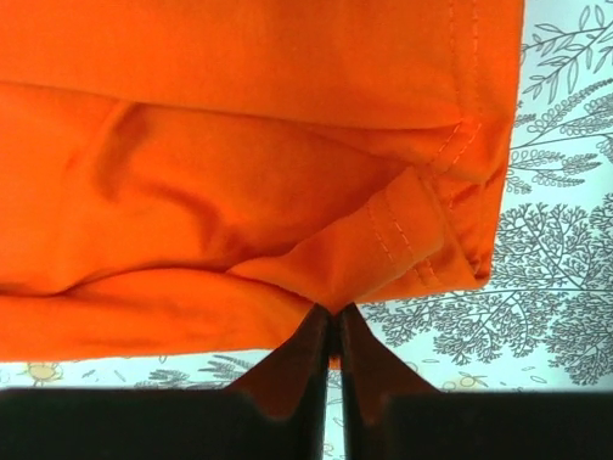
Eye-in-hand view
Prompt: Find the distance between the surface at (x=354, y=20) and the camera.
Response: approx. 13.1 cm

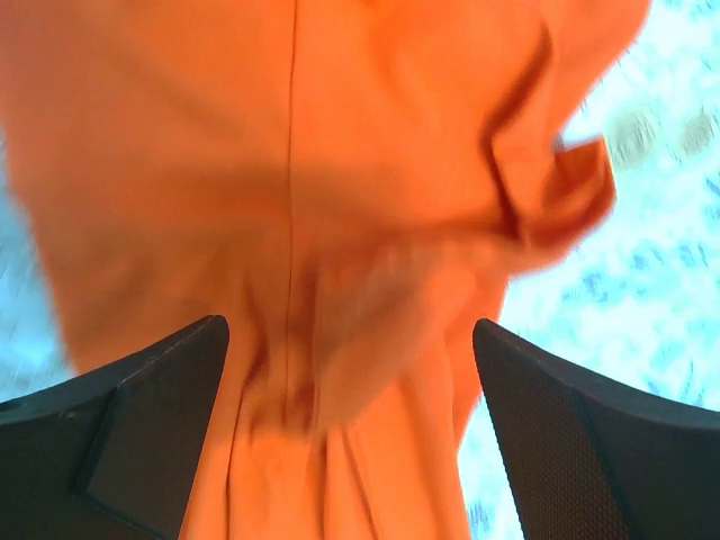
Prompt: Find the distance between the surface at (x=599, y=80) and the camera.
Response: approx. 18.3 cm

